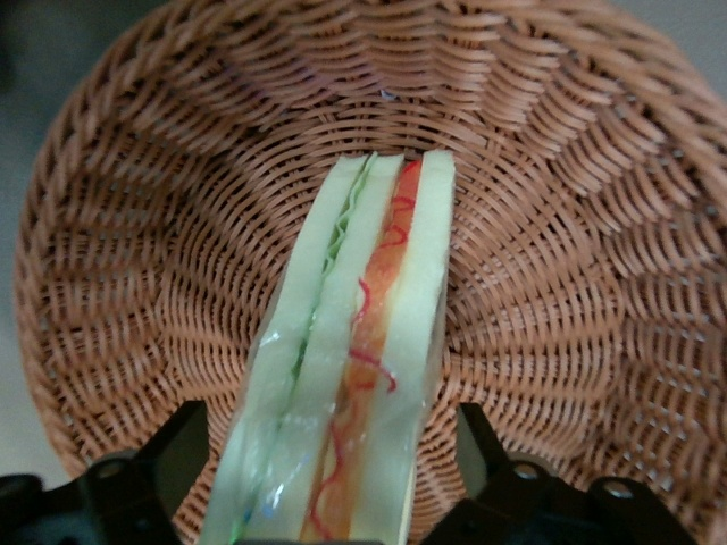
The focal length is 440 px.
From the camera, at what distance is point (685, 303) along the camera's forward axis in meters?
0.154

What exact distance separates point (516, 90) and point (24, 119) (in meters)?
0.236

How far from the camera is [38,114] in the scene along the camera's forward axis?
220mm

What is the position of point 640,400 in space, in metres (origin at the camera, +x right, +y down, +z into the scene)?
(0.111, 0.049, 0.177)

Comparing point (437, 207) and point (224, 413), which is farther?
point (224, 413)

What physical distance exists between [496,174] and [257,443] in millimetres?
129

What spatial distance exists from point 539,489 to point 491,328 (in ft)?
0.304

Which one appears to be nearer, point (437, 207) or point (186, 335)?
point (437, 207)

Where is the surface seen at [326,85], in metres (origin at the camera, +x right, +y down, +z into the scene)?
(-0.015, -0.074, 0.169)

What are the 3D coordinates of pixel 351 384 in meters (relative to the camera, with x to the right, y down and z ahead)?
(-0.004, 0.028, 0.118)

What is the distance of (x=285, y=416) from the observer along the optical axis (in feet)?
0.383

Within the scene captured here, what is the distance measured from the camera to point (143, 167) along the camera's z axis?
0.587 ft

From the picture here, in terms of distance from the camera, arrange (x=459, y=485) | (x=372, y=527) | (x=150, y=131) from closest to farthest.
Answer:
(x=372, y=527) → (x=459, y=485) → (x=150, y=131)

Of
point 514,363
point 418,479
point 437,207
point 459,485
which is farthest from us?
point 418,479

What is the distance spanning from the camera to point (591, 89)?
0.441 ft

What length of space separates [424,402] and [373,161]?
0.300 ft

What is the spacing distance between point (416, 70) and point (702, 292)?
0.124m

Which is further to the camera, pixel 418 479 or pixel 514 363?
pixel 418 479

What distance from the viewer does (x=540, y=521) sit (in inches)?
3.89

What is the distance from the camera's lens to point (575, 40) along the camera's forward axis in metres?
0.125

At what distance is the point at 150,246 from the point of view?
0.676 feet

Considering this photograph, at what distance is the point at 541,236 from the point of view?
17.7 cm

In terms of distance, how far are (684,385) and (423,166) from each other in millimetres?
126
